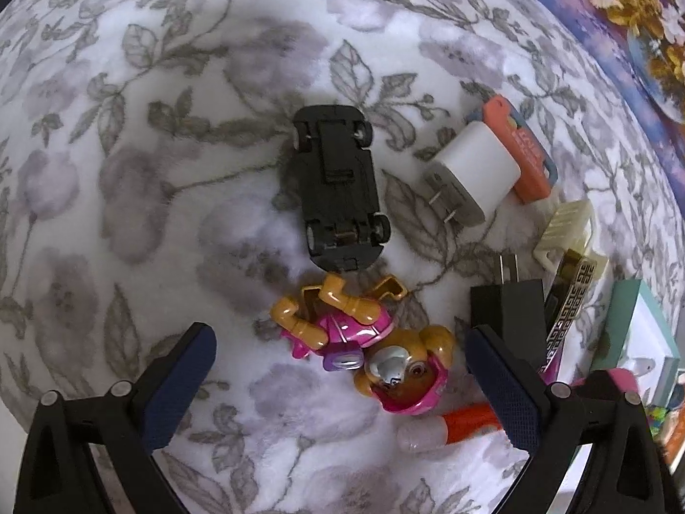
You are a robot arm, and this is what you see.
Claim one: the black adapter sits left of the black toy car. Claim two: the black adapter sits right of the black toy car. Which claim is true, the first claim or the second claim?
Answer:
The second claim
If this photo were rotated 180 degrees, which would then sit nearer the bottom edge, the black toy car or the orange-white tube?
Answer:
The black toy car
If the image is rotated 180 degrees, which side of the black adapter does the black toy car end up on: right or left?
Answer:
Right
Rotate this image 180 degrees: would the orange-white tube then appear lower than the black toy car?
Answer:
No
